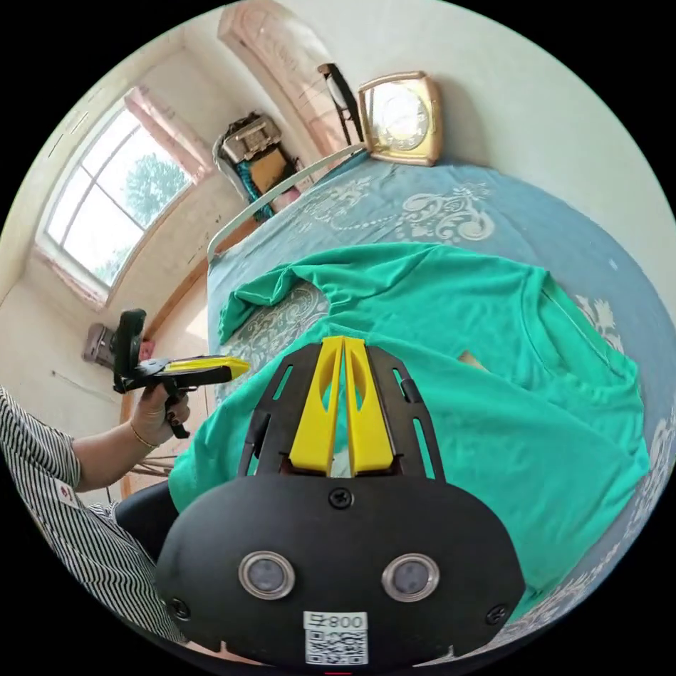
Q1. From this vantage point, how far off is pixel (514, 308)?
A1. 281 millimeters

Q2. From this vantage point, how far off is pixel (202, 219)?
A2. 2690 millimeters

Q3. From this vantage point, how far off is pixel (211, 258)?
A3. 920 millimeters

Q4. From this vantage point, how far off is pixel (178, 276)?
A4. 3115 millimeters

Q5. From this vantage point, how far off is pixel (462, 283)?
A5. 345 millimeters

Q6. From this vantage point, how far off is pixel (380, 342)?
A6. 335 millimeters

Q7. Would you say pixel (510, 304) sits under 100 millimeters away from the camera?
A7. no

